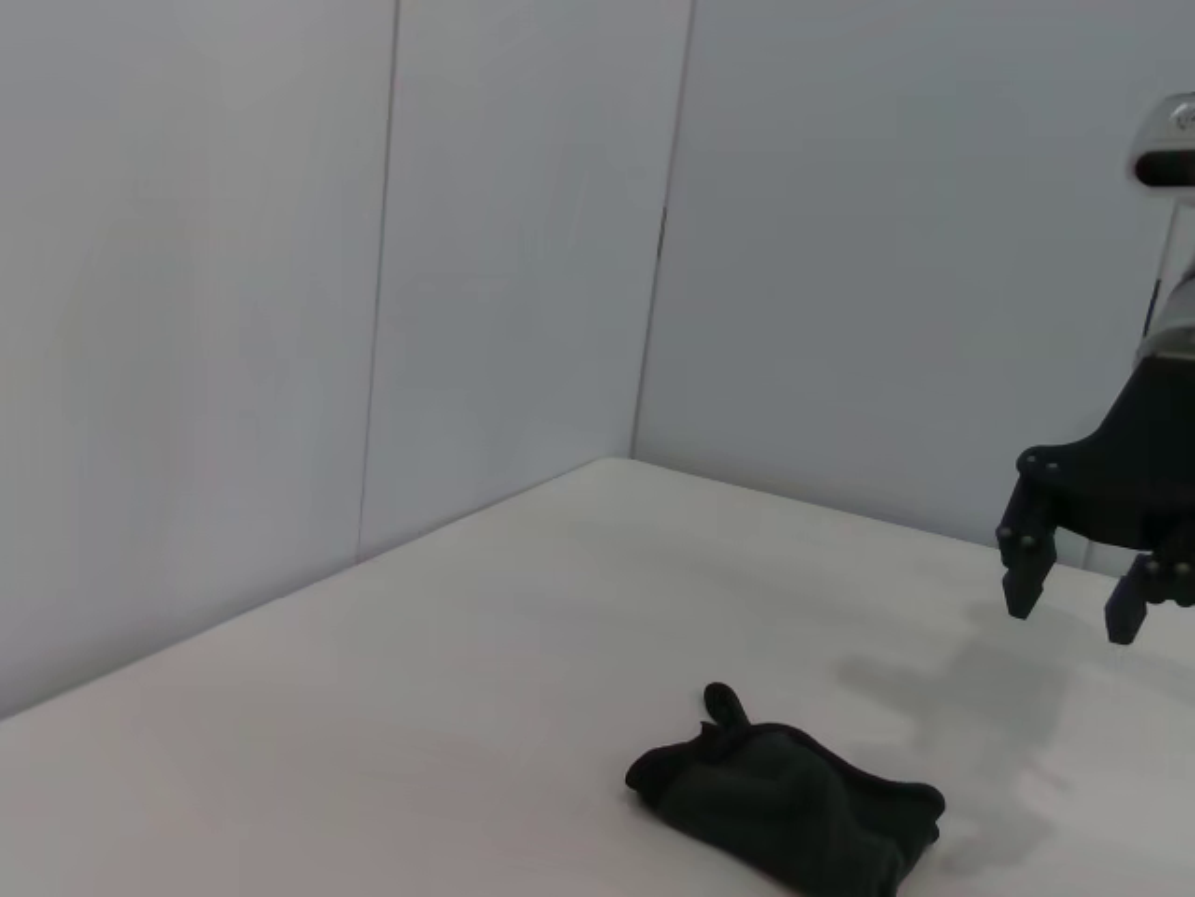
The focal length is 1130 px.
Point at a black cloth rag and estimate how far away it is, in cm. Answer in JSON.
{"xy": [835, 830], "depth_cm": 45.8}
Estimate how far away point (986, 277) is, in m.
0.893
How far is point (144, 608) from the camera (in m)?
0.568
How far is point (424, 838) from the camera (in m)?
0.453
